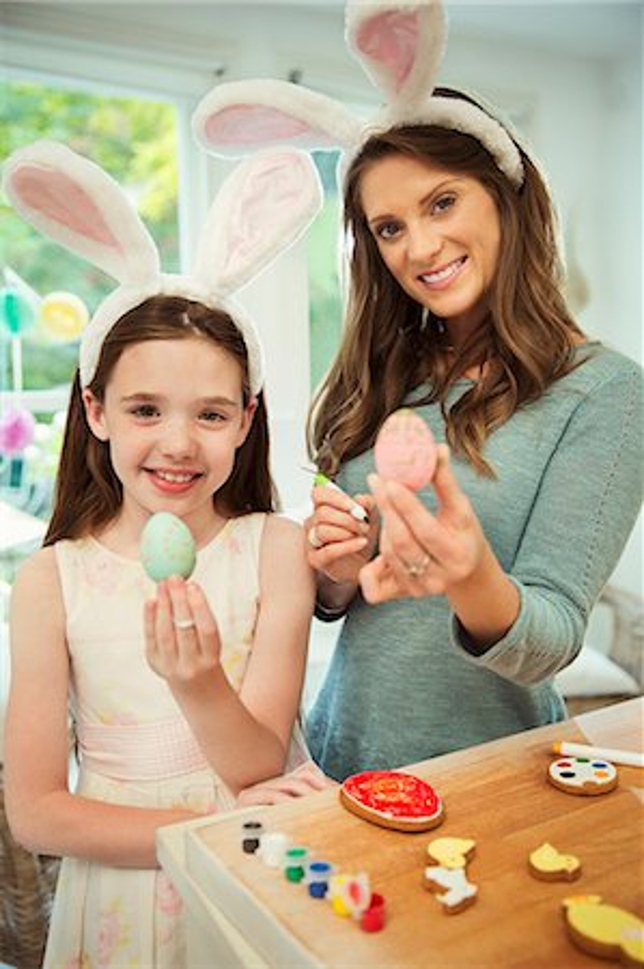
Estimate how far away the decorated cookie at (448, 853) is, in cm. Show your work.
Edge pixels: (426, 851), (474, 851)
True size ≈ 3.5 cm
Size in the image = 474 - 426 = 48 px
Focal length ≈ 990 px
Depth = focal length × true size / size in the image = 990 × 3.5 / 48 = 72.2 cm
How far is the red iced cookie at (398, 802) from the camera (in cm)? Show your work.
Edge pixels: (340, 790), (443, 809)
True size ≈ 8.5 cm
Size in the image = √((443 - 340)² + (809 - 790)²) = 105 px
Depth = focal length × true size / size in the image = 990 × 8.5 / 105 = 80.1 cm
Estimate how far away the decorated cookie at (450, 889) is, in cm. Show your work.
Edge pixels: (430, 865), (461, 910)
True size ≈ 3.7 cm
Size in the image = √((461 - 430)² + (910 - 865)²) = 55 px
Depth = focal length × true size / size in the image = 990 × 3.7 / 55 = 66.6 cm
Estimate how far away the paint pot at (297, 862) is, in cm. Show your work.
Edge pixels: (297, 845), (292, 883)
True size ≈ 2.8 cm
Size in the image = √((297 - 292)² + (883 - 845)²) = 38 px
Depth = focal length × true size / size in the image = 990 × 2.8 / 38 = 72.9 cm
